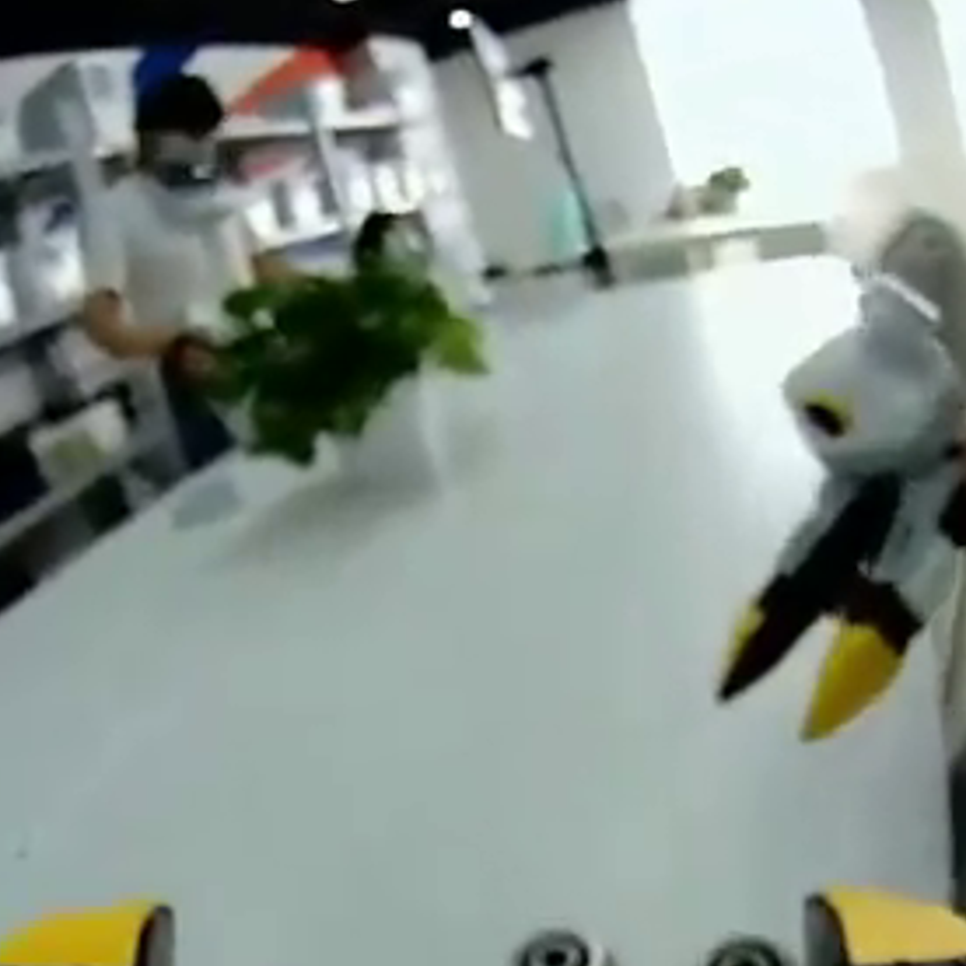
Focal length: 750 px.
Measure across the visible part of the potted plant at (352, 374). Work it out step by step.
True size ≈ 30.0 cm
Edge pixels: (245, 435), (458, 315)
Size in the image = sqrt((458 - 245)^2 + (435 - 315)^2) = 244 px
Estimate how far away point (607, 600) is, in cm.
56.0
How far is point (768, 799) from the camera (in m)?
0.34
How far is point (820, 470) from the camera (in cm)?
64.0
